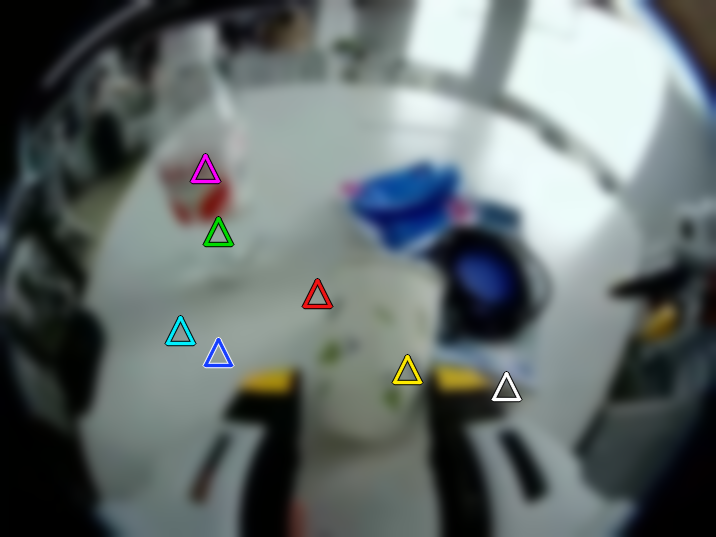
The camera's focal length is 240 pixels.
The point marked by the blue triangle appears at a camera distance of 12.8 centimeters.
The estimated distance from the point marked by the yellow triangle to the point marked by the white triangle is 8.8 centimeters.
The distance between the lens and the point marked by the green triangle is 12.3 centimeters.
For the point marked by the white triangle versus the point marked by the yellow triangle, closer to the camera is the point marked by the yellow triangle.
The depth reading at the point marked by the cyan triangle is 12.9 centimeters.
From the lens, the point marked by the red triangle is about 16.8 centimeters away.
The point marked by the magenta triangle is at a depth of 9.0 centimeters.
